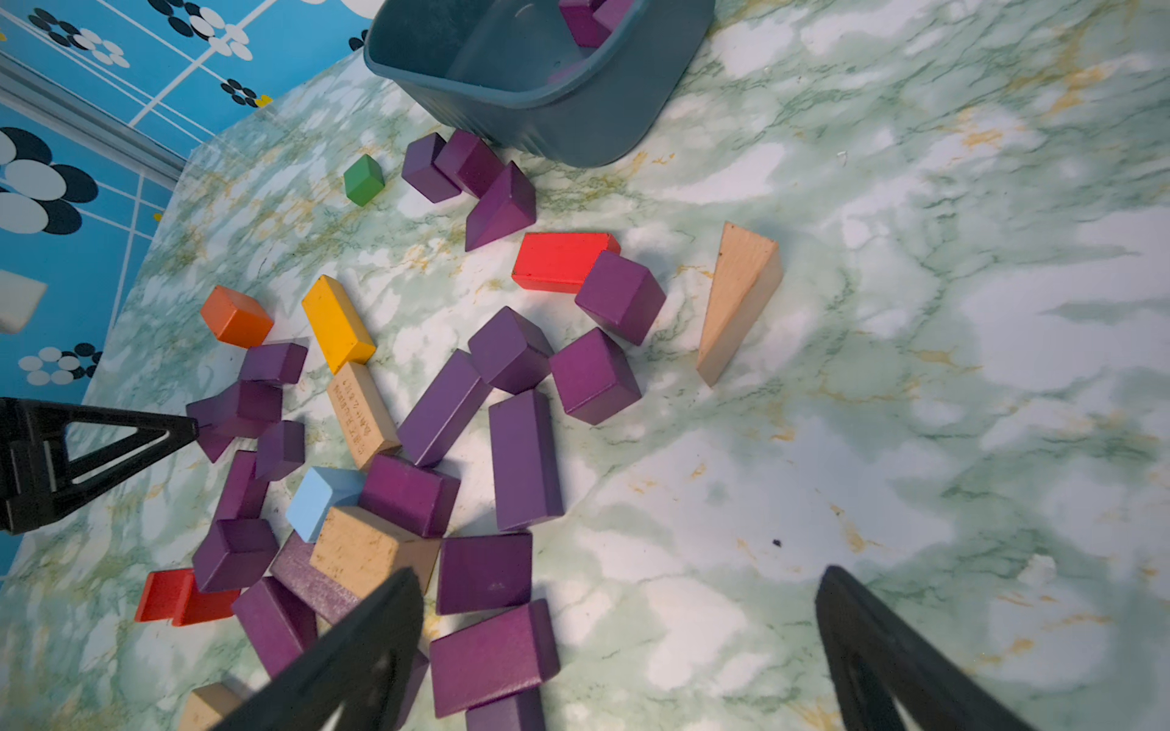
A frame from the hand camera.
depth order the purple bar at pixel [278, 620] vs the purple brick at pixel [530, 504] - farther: The purple bar.
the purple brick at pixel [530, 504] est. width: 32 mm.
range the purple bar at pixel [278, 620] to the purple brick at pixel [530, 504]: 168 mm.
